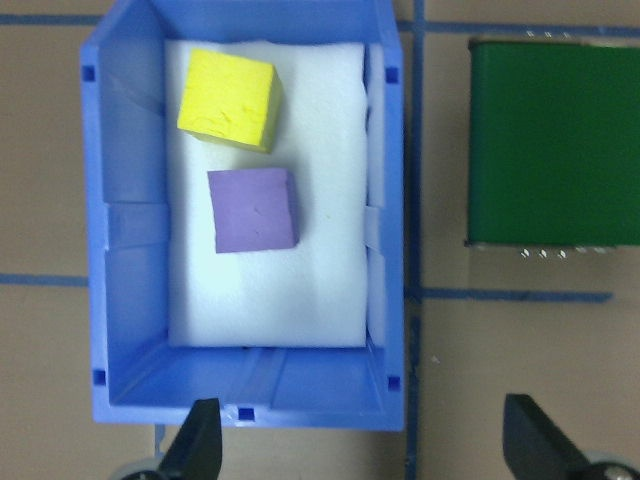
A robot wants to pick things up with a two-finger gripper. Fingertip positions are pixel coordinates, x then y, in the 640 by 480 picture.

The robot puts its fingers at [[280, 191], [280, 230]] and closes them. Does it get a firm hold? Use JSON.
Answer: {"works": false, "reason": "too_narrow"}

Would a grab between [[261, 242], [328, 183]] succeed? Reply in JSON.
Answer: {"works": false, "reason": "finger_hits_object"}

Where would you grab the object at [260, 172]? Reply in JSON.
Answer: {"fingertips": [[208, 215], [307, 207]]}

